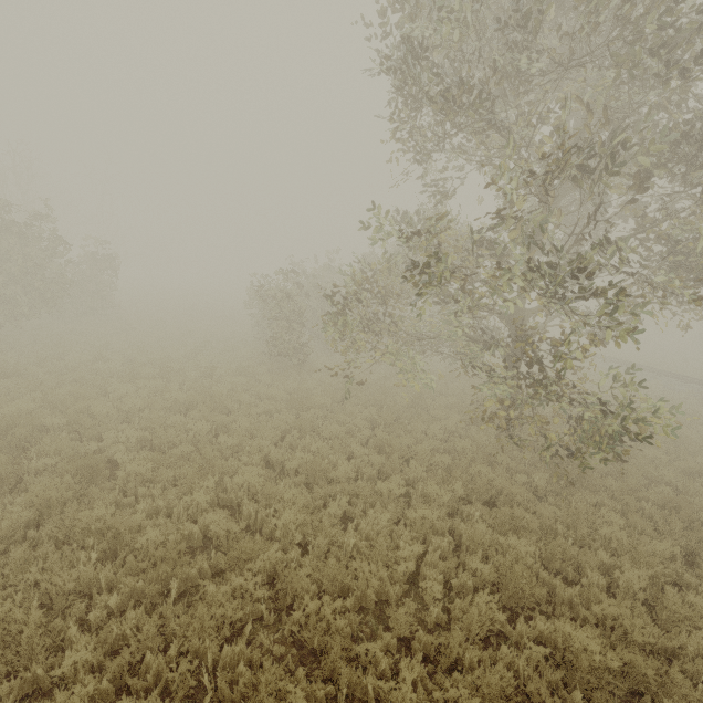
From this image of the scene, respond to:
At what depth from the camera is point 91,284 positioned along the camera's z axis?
20.7 meters

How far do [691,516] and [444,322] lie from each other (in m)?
6.99

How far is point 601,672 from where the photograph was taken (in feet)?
15.3

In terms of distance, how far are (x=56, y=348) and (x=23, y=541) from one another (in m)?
11.7

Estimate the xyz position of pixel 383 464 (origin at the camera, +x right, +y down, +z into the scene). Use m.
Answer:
(0.79, 2.89, 8.99)

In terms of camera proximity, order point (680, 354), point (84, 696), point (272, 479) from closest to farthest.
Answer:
point (84, 696) → point (272, 479) → point (680, 354)

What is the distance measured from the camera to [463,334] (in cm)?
1052

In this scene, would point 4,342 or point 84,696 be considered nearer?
point 84,696

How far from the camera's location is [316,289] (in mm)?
19568

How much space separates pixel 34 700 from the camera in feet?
12.4

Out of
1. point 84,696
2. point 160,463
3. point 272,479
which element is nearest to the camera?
point 84,696

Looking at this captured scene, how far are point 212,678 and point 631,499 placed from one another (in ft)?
30.1

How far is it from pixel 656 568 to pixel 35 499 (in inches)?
413

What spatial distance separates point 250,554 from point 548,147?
10060 mm

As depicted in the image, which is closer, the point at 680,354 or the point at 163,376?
the point at 163,376

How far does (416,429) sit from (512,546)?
5225 millimetres

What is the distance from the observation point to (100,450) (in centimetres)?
826

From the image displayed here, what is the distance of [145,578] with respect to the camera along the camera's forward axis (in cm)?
502

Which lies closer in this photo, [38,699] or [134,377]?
[38,699]

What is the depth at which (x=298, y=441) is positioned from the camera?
943 cm

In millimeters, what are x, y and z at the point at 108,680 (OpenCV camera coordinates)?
(-2720, 3685, 3937)

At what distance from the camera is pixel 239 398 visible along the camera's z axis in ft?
38.3

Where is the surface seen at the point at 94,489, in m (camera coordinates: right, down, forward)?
(-4.70, 2.52, 6.43)
